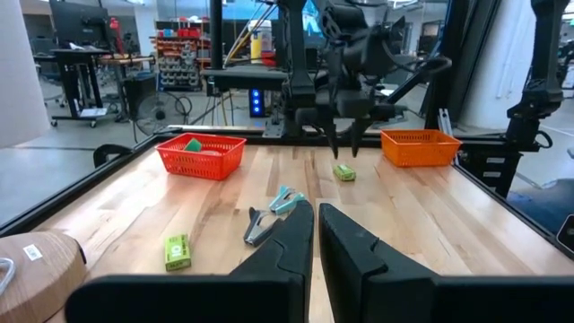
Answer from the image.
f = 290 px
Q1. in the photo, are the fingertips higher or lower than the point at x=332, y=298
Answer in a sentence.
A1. In the photo, the fingertips appear higher than the point at x=332, y=298.

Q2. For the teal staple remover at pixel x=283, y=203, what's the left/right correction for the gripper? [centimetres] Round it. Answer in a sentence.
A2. Compared with the fingertips, the teal staple remover at pixel x=283, y=203 sits off to the side by 2 cm to the left.

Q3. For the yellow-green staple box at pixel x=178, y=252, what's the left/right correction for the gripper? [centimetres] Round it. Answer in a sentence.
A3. Compared with the fingertips, the yellow-green staple box at pixel x=178, y=252 sits off to the side by 14 cm to the left.

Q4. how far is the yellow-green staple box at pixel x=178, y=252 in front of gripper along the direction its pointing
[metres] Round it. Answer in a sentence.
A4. For the fingertips to be even with the yellow-green staple box at pixel x=178, y=252, the arm must advance 0.19 m.

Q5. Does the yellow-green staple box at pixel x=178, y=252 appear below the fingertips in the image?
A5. Yes.

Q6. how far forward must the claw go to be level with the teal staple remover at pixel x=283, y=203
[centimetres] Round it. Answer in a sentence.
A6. The teal staple remover at pixel x=283, y=203 lies ahead of the gripper tips, along the gripper axis, by 32 cm.

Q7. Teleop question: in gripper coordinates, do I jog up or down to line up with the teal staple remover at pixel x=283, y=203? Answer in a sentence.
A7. To aim directly at the teal staple remover at pixel x=283, y=203, the end effector must shift, in its own frame, down.

